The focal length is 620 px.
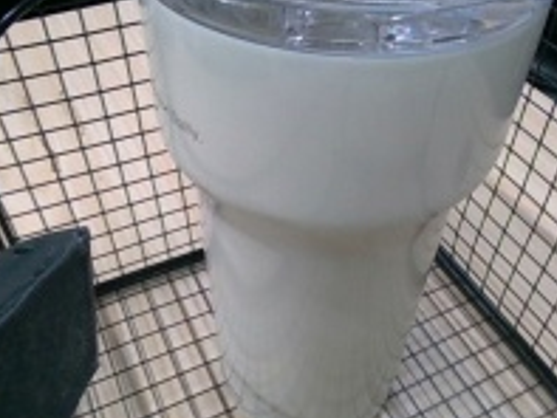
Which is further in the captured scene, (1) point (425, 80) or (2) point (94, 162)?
(2) point (94, 162)

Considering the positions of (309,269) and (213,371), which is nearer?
(309,269)

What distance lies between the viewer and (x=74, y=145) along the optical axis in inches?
16.02

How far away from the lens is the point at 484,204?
37.1 centimetres

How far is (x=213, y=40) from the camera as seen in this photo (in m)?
0.121

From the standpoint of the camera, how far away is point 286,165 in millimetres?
134

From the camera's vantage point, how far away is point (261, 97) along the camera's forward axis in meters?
0.125

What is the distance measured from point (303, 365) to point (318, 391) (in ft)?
0.061

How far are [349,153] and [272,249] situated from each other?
4.5 cm

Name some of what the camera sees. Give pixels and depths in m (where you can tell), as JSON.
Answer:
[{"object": "basket", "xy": [43, 86]}, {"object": "tumbler", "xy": [329, 156], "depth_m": 0.130}]

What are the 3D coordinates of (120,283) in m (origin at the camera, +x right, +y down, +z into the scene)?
(-0.081, 0.038, 0.317)

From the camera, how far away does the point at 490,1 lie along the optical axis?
11.3 centimetres

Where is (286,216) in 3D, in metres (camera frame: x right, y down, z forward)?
(0.002, 0.002, 0.145)

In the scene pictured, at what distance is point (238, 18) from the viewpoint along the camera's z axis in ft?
0.381

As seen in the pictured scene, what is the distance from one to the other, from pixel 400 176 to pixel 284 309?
6.8 centimetres

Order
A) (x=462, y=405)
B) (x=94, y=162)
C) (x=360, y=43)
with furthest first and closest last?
1. (x=94, y=162)
2. (x=462, y=405)
3. (x=360, y=43)

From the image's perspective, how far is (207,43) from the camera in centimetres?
12.3

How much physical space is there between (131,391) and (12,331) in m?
0.222
